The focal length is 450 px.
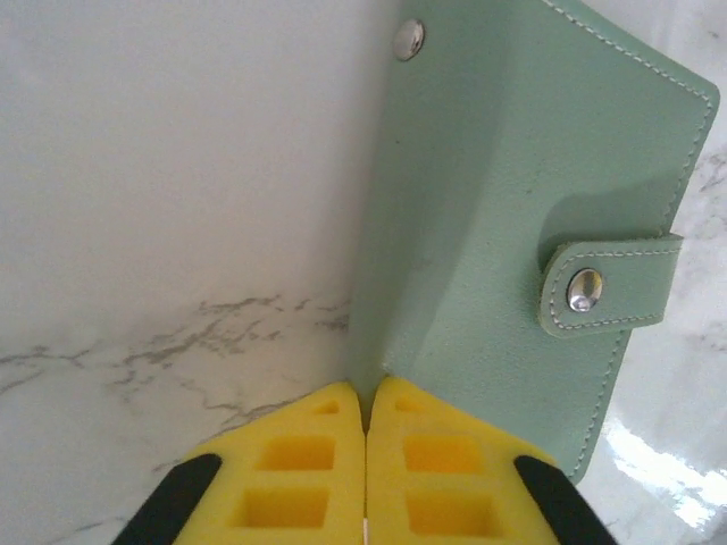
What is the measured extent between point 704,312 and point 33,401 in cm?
19.2

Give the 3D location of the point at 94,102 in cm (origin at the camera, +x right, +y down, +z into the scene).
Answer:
(-4.1, -2.6, 6.8)

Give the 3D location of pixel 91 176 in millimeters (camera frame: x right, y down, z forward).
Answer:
(-43, -15, 70)

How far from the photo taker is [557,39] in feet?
0.280

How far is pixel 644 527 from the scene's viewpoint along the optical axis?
0.557ft

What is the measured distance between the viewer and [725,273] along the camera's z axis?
0.499 feet

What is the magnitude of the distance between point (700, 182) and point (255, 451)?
0.487ft

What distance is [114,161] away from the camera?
0.071 meters

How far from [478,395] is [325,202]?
0.183ft

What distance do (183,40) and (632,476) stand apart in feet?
0.619

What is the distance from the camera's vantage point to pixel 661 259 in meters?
0.106

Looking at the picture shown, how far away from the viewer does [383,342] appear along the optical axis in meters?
0.093

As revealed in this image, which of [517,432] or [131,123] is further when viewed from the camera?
[517,432]

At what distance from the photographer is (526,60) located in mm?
84

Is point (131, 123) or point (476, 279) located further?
point (476, 279)

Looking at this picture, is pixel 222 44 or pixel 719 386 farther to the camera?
pixel 719 386

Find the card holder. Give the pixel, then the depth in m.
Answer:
(500,227), 0.092 m

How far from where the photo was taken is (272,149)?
0.080 metres
